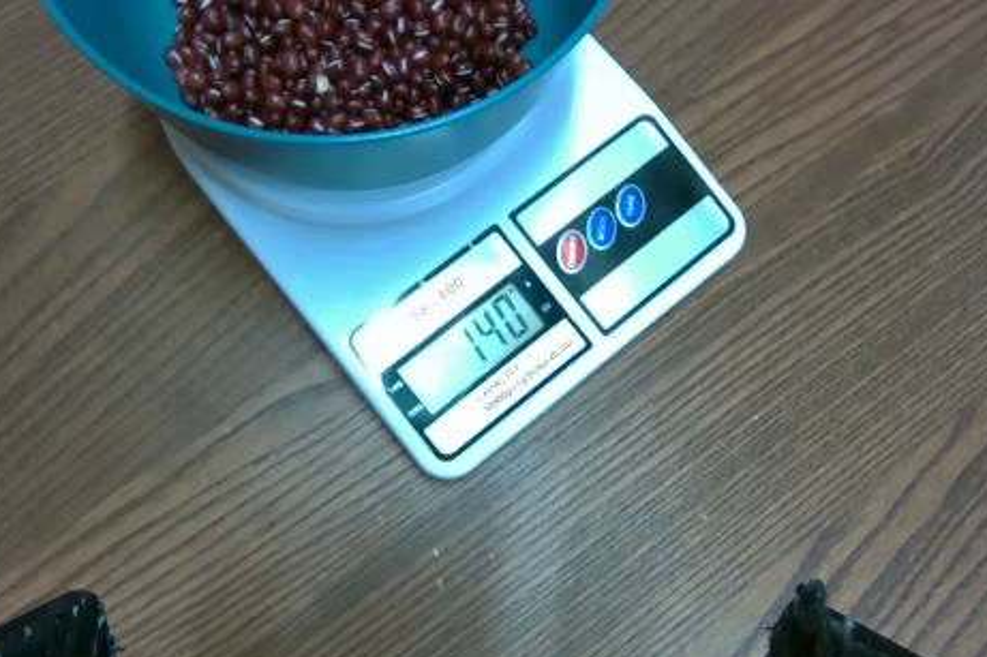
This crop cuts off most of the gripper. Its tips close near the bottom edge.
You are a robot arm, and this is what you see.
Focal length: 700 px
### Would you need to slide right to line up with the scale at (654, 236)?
yes

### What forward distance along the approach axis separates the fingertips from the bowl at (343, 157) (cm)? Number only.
11.7

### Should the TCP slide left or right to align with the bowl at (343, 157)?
left

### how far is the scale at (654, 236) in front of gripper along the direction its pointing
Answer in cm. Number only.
18.2

